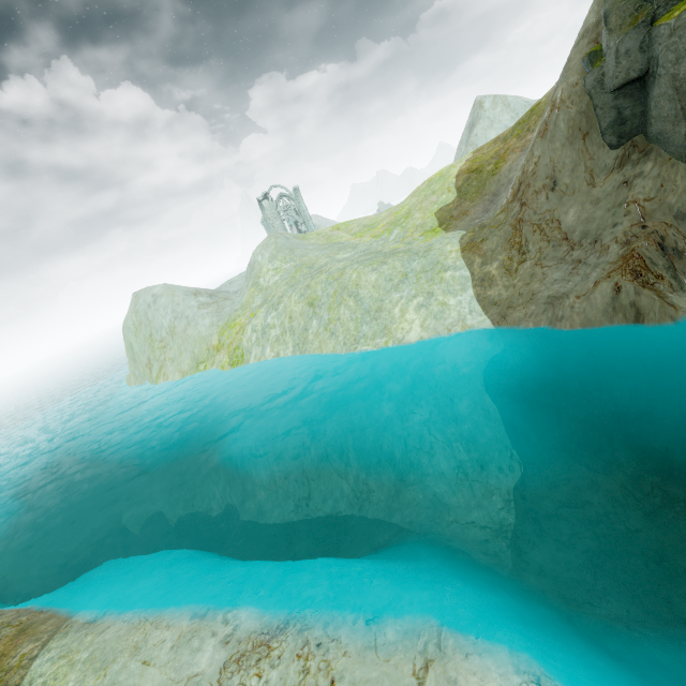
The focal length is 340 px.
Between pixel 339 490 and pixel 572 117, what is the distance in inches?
801

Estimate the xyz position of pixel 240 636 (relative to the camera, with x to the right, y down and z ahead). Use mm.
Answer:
(-2202, 6307, 7379)

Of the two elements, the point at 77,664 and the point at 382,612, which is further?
the point at 77,664

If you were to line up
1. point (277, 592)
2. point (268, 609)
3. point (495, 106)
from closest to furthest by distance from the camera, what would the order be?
point (268, 609) → point (277, 592) → point (495, 106)

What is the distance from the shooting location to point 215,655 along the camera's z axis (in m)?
7.12

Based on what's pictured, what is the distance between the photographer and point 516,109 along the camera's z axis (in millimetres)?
54312

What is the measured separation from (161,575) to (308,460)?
878 centimetres

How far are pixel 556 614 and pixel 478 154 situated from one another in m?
28.8

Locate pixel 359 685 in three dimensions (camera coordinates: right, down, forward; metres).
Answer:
(0.28, 5.71, 5.72)

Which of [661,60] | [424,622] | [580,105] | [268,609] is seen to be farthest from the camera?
[580,105]

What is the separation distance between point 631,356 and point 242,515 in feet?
68.1

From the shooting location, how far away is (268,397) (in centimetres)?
2359

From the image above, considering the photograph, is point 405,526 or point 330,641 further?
point 405,526

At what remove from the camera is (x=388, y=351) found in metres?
18.1

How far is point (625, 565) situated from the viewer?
10.4 metres

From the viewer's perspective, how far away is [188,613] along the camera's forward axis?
858 cm

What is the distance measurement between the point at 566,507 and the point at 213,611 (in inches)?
453

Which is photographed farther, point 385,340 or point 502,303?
point 385,340

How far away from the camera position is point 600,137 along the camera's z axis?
1419 centimetres

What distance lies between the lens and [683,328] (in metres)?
10.7

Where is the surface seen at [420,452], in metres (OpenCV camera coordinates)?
(3.38, 4.78, 14.93)

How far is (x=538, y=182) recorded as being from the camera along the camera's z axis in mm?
16000

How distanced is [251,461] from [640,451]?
18.3 m
